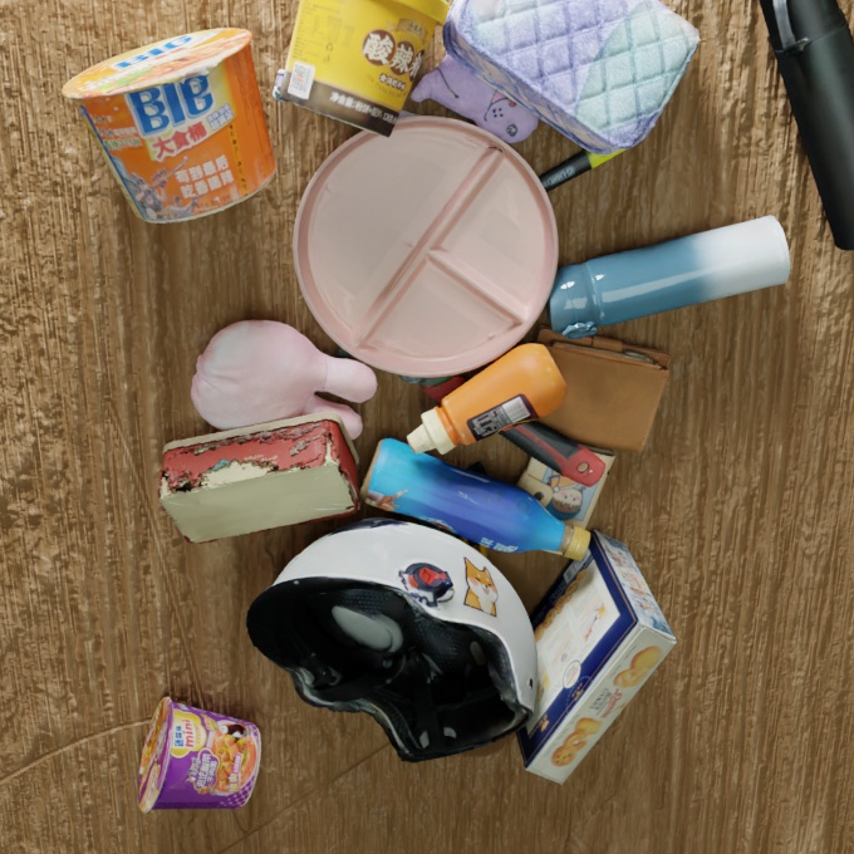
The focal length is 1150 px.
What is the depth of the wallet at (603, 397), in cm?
109.0
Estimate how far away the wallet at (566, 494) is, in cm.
113.2
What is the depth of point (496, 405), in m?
1.00
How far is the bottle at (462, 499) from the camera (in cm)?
108.3
